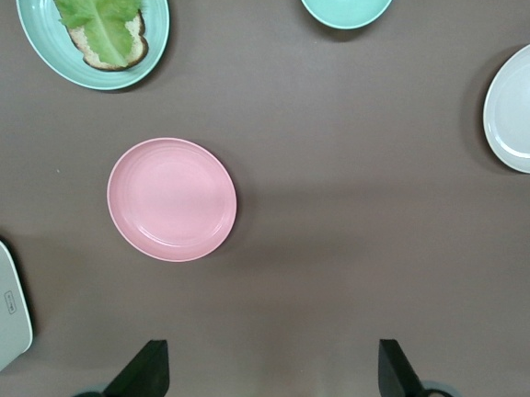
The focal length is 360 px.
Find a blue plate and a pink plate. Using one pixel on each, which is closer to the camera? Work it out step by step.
Blue plate: at (344, 8), depth ≈ 49.3 cm
Pink plate: at (172, 201), depth ≈ 57.1 cm
Compare the depths: 49.3 < 57.1
Closer: blue plate
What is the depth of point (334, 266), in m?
0.61
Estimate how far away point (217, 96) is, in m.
0.53
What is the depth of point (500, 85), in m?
0.53
